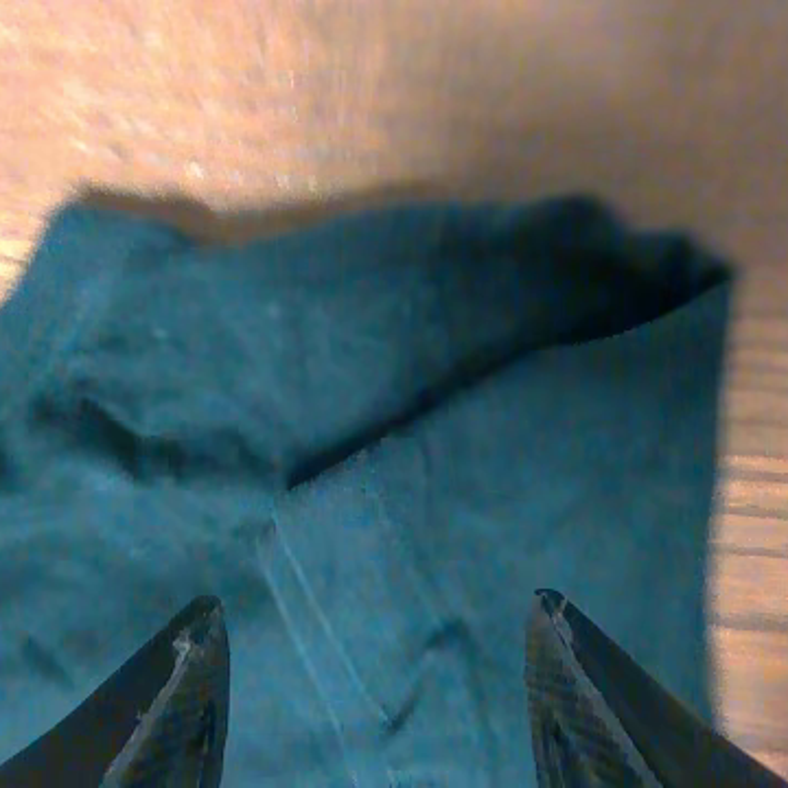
Operator: Measured only along the gripper's pointing direction, how far away from the fingertips is the dark fabric @ (351, 425)? Answer in a sentence.
Robot: In the pointing direction, the distance still to close between the jaws and the dark fabric @ (351, 425) is 76 mm.
Operator: Is the closest approach of the TCP's axis to the dark fabric @ (351, 425) within 20 mm?
Robot: Yep.
